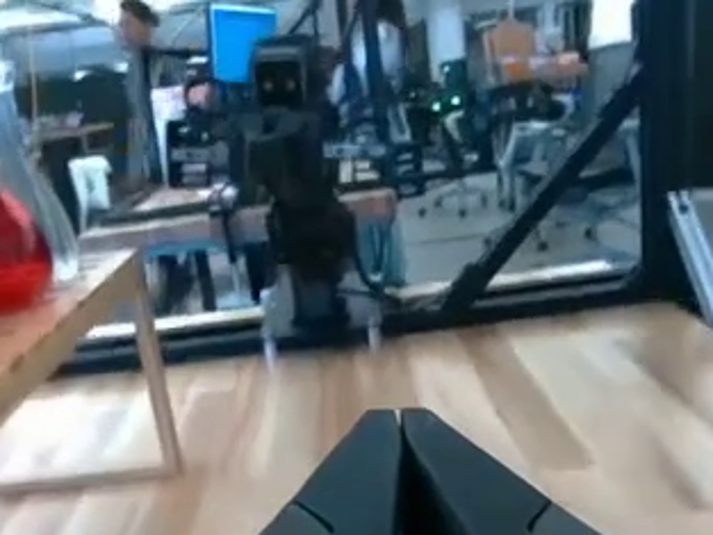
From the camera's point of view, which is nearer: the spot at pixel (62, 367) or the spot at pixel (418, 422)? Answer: The spot at pixel (418, 422), by the look of it.
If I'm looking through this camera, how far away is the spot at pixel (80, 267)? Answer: Depth: 47.4 cm.
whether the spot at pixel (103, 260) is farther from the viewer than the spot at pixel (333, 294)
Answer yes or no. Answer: no
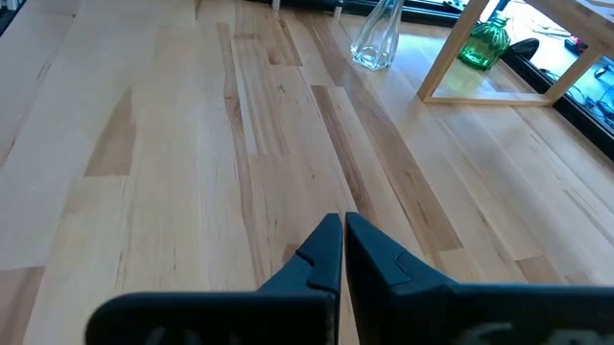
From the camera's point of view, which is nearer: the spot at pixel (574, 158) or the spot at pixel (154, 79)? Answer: The spot at pixel (154, 79), by the look of it.
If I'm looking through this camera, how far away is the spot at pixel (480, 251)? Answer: Depth: 27.5 cm.
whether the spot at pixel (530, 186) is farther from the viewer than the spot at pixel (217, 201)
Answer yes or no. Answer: yes
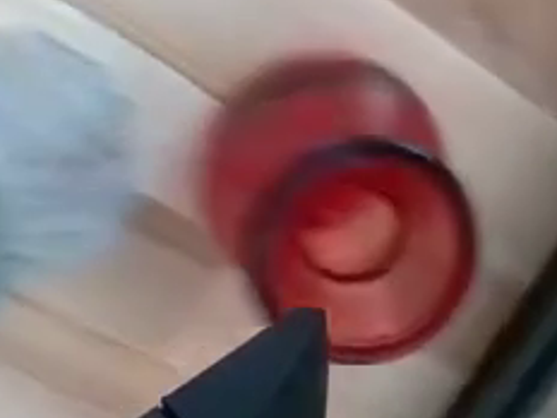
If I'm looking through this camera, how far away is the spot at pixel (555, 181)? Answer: Depth: 24.6 cm.
